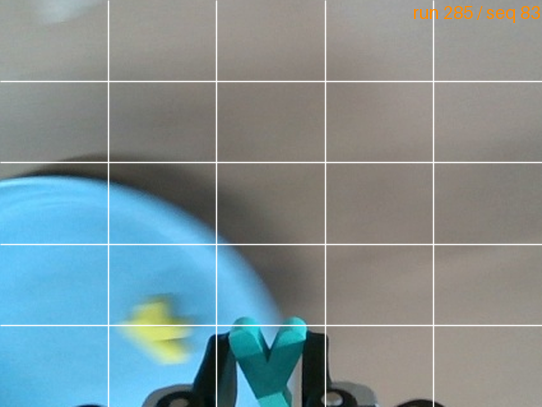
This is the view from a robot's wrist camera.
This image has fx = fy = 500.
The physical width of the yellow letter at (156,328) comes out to 3.6 cm.
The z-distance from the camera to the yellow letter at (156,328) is 24.1 cm.
